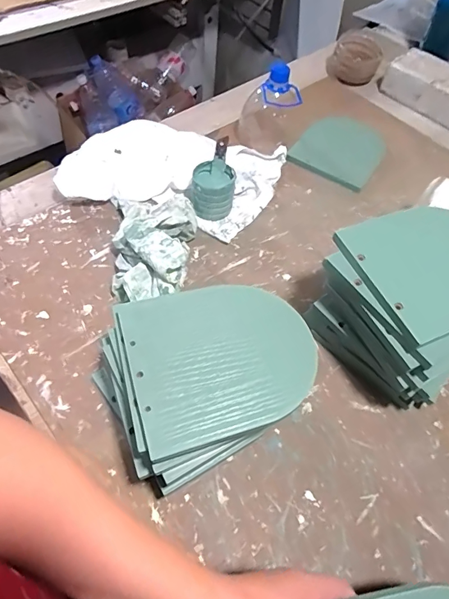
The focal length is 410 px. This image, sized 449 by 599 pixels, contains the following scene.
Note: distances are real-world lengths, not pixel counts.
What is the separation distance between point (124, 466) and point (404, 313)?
1.078 feet

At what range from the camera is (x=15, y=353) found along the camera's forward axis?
495 mm

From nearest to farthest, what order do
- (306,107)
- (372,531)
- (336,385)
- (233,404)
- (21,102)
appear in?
(233,404)
(372,531)
(336,385)
(306,107)
(21,102)

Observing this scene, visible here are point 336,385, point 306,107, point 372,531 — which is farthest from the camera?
point 306,107

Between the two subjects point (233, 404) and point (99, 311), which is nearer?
point (233, 404)

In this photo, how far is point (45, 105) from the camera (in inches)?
56.50

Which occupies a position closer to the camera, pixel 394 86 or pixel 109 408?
pixel 109 408

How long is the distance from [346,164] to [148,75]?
3.979 feet

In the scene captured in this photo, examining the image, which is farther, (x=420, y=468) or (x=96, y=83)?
(x=96, y=83)

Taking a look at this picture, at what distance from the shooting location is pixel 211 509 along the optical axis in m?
0.42

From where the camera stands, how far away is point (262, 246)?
620 mm

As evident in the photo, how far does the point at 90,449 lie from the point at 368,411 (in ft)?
1.06

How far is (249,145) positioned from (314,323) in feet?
1.23

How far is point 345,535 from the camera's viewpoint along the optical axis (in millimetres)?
417

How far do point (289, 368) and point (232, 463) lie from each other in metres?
0.15

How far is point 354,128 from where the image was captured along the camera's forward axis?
0.74m

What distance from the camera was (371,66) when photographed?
85.3 centimetres

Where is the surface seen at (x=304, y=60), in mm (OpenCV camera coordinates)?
(189, -565, 962)

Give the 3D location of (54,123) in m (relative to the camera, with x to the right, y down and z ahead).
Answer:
(-0.626, -0.647, 1.499)

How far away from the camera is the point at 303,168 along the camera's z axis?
28.31 inches

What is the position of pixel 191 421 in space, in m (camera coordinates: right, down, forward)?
(-0.028, 0.103, 0.343)

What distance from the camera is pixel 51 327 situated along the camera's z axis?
51.6 centimetres

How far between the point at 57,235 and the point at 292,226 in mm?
360
